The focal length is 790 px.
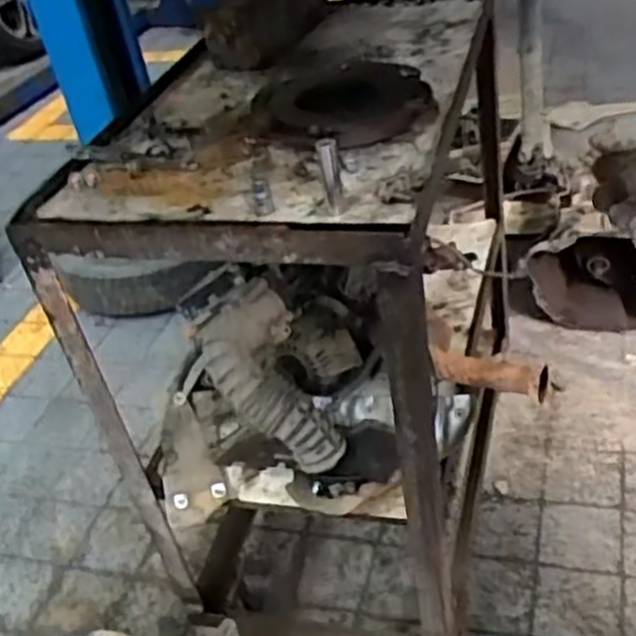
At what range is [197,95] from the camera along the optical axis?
1220 millimetres

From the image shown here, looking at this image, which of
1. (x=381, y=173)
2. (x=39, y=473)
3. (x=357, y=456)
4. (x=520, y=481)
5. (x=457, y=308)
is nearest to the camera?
(x=381, y=173)

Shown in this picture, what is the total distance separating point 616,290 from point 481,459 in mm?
575

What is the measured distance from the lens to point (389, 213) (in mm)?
852

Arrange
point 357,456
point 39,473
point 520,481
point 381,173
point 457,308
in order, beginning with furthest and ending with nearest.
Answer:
1. point 39,473
2. point 520,481
3. point 457,308
4. point 357,456
5. point 381,173

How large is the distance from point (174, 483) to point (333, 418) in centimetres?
26.3

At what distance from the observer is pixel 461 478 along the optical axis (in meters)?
1.591

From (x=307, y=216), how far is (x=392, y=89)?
0.936ft

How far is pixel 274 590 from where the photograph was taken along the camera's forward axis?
1.496m

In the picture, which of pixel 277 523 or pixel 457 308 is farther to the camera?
pixel 277 523

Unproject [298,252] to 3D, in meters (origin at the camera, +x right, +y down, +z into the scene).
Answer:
(-0.020, -0.068, 0.826)

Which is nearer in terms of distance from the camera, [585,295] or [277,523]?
[277,523]

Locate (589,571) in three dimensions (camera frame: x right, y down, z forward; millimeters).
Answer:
(506, 472, 1418)

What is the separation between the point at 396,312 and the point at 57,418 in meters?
1.414

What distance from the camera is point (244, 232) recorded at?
84.7 cm

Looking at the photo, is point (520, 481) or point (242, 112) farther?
point (520, 481)

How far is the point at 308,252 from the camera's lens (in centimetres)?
82.3

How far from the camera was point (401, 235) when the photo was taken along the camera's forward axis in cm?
78.0

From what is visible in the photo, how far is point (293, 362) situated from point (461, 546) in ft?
1.796

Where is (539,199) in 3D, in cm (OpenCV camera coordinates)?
(67.7, -36.2, 238.7)

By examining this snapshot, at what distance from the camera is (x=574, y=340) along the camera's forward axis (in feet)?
6.348

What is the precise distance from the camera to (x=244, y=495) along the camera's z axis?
1155mm

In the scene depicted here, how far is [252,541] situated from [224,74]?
0.891m
